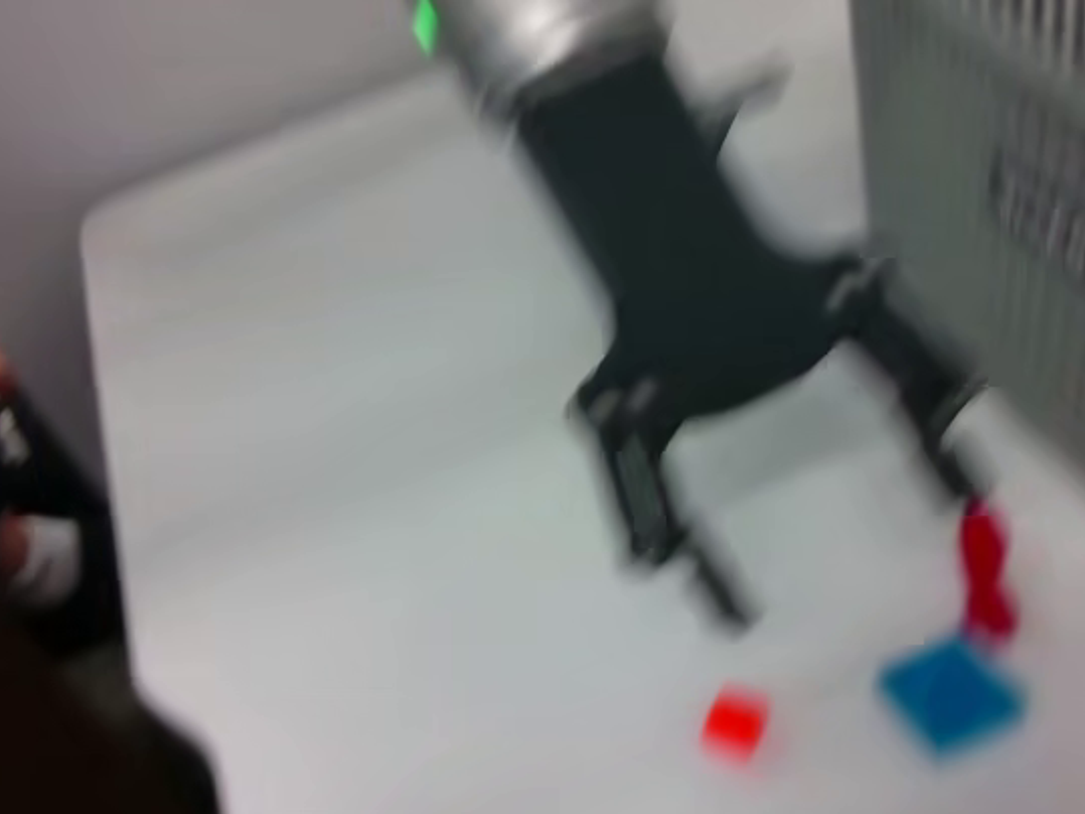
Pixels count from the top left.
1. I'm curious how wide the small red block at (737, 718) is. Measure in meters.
Around 0.019 m.
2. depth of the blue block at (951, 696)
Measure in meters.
Around 0.373 m.
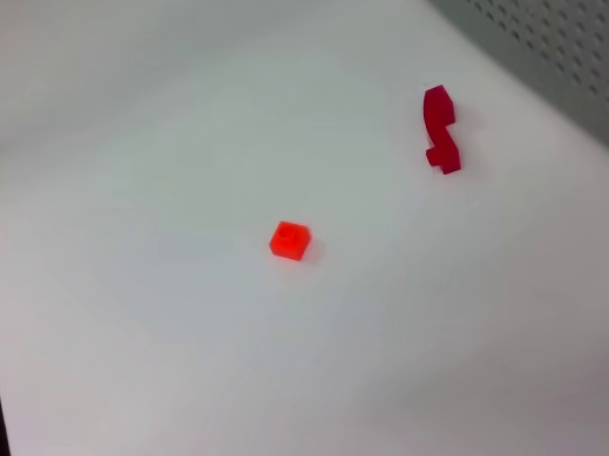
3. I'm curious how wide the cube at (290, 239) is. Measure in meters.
Around 0.018 m.
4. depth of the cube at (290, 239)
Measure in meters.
Around 0.358 m.
